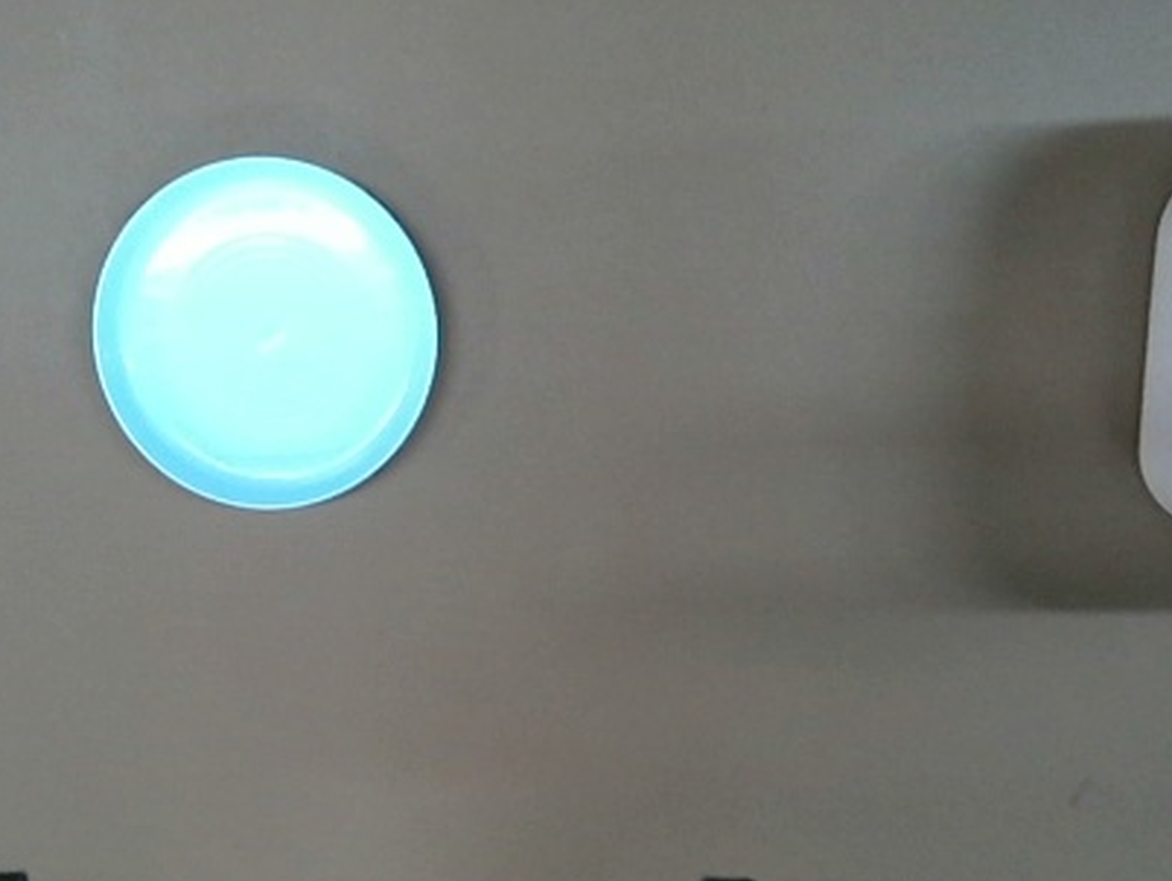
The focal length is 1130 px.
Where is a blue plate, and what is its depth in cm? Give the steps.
Pixel: (266, 319)
Edge pixels: (265, 158), (265, 509)
Apparent size = 509 − 158 = 351 px
Real size ≈ 18.5 cm
Depth = focal length × real size ÷ apparent size = 1130 × 18.5 ÷ 351 = 59.6 cm
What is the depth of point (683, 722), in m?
0.645
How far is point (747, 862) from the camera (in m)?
0.659
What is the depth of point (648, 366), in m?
0.609
